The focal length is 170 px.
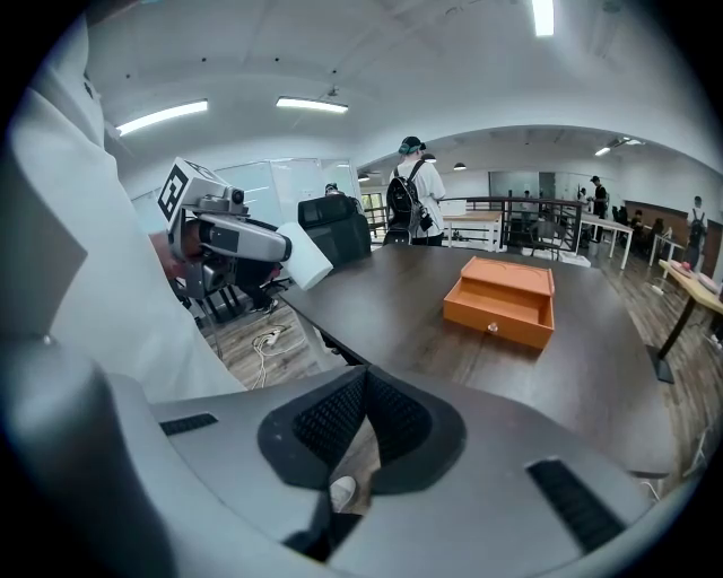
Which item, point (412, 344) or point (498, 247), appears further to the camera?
point (498, 247)

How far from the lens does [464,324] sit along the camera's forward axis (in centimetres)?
37.4

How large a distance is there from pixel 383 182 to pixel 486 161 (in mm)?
2886

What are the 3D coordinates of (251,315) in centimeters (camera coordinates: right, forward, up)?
(-164.0, 222.1, -43.2)

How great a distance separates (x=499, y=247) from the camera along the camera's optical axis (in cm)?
249.7

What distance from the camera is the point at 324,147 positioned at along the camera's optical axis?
3.316 metres

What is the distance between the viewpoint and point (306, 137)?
2988mm

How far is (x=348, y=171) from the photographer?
3.891 metres

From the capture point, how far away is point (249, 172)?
2511mm

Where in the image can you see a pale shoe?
(341, 492)

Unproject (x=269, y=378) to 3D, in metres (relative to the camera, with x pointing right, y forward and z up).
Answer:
(-0.778, 1.209, -0.770)

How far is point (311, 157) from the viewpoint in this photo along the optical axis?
320.6 cm

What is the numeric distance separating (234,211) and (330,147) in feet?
15.165

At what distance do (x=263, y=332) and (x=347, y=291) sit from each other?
5.513 ft

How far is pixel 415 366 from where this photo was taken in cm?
31.0

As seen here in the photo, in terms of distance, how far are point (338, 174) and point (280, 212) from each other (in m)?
1.772

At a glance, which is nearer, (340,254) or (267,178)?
(340,254)

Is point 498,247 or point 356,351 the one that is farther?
point 498,247
